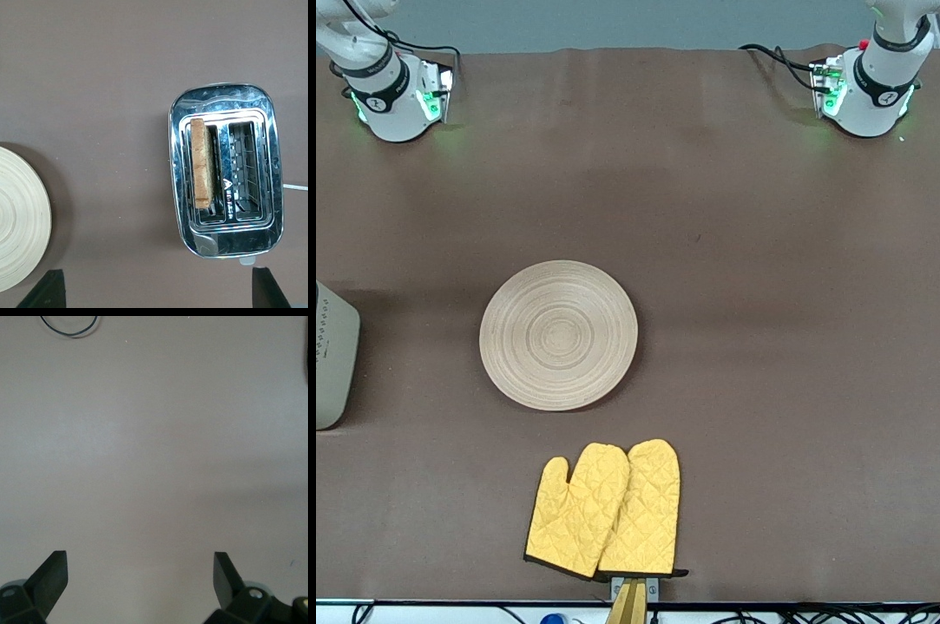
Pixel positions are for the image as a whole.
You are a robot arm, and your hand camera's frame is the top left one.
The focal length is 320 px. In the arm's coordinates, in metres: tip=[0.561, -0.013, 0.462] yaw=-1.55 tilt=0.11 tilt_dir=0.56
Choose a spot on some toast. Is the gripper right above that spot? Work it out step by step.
Toast: pixel (200, 163)
Going straight down, the gripper lands at: (182, 196)
Error right in the picture ≈ 0.025 m
Error up in the picture ≈ 0.048 m
Picture right, in the arm's axes = (cos(yaw), sin(yaw)) = (cos(-1.55), sin(-1.55)) = (0.021, -1.000)
Picture up, in the arm's axes = (-sin(yaw), cos(yaw)) = (1.000, 0.021)
Move = error right × picture right + error up × picture up = 0.025 × (0.021, -1.000) + 0.048 × (1.000, 0.021) = (0.049, -0.024) m
Target = tip + move = (0.561, -0.013) + (0.049, -0.024) = (0.610, -0.037) m
Length of the move = √(0.049² + (-0.024)²) = 0.055 m
Lined up (within 0.02 m)? 0.055 ≥ 0.02, so no
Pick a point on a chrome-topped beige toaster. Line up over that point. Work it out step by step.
Chrome-topped beige toaster: pixel (225, 175)
Going straight down, the gripper lands at: (182, 196)
Error right in the picture ≈ 0.060 m
Error up in the picture ≈ 0.030 m
Picture right, in the arm's axes = (cos(yaw), sin(yaw)) = (cos(-1.55), sin(-1.55)) = (0.021, -1.000)
Picture up, in the arm's axes = (-sin(yaw), cos(yaw)) = (1.000, 0.021)
Move = error right × picture right + error up × picture up = 0.060 × (0.021, -1.000) + 0.030 × (1.000, 0.021) = (0.031, -0.059) m
Target = tip + move = (0.561, -0.013) + (0.031, -0.059) = (0.592, -0.072) m
Length of the move = √(0.031² + (-0.059)²) = 0.067 m
Lined up to begin with (within 0.02 m)? 0.067 ≥ 0.02, so no
